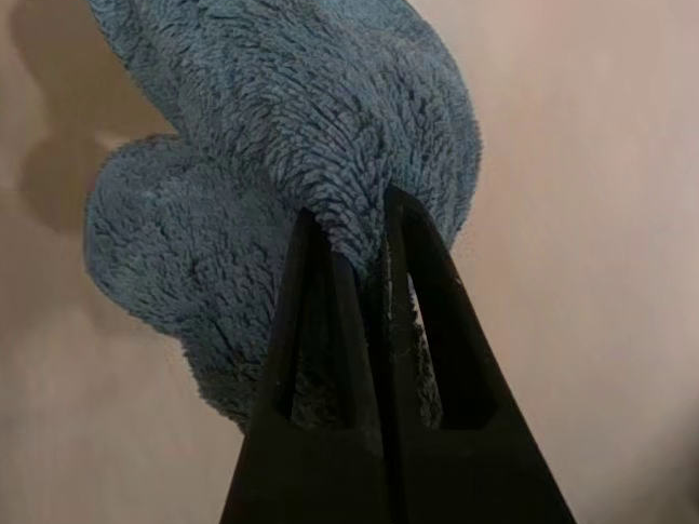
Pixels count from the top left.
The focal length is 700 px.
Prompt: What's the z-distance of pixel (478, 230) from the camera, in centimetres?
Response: 44.6 cm

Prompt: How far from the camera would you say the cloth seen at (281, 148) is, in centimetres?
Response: 12.9 cm

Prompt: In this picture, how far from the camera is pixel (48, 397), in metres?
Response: 0.369 m

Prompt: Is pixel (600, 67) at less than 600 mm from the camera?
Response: Yes

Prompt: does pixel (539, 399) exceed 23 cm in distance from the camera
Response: Yes

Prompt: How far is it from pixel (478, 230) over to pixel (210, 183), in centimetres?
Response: 31.8 cm

